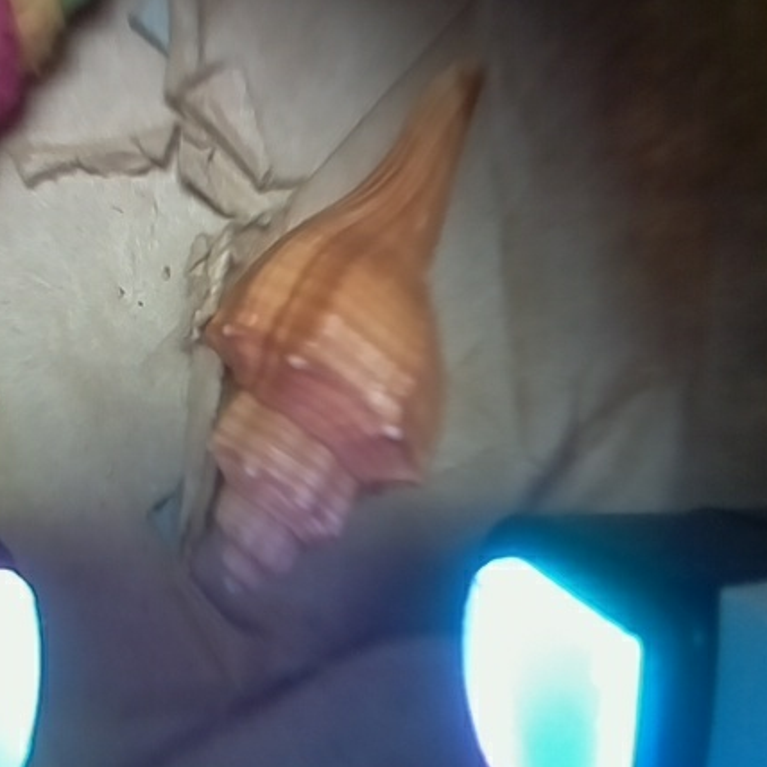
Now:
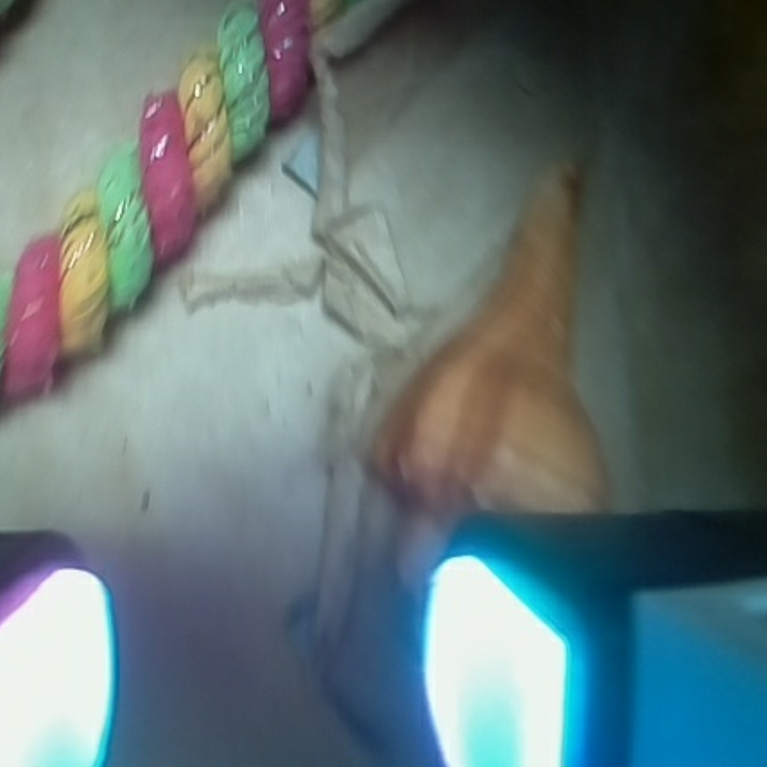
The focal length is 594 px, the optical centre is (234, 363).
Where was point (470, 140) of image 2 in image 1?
out of view
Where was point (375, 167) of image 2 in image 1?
[233, 19]
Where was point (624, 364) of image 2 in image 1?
[494, 237]
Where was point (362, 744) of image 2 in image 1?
[236, 633]
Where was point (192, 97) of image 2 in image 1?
out of view
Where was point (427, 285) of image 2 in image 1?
[291, 153]
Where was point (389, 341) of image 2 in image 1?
[251, 213]
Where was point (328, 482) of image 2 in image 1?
[190, 369]
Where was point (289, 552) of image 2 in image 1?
[151, 445]
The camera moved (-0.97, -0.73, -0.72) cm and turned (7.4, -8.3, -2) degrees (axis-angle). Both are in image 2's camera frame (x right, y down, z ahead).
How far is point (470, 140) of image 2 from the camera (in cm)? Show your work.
In image 1: out of view, so can't triangulate
Estimated depth ≈ 10.3 cm
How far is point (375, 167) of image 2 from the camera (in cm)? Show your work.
In image 1: (233, 19)
Lens distortion: too large to triangulate
Estimated depth ≈ 10.4 cm
